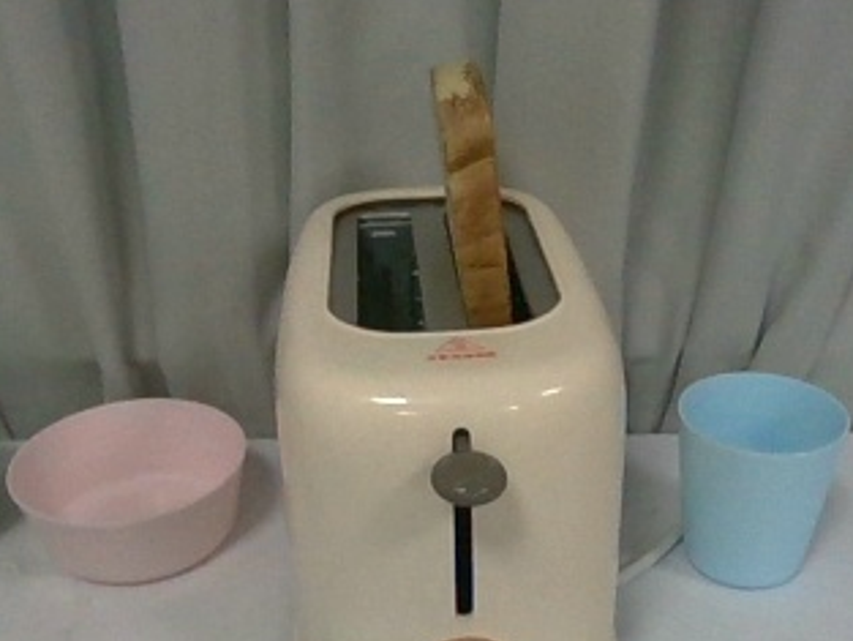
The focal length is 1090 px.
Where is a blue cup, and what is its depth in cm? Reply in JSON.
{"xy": [778, 459], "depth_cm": 46.0}
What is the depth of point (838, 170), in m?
0.518
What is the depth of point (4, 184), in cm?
54.2
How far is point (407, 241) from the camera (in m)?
0.489
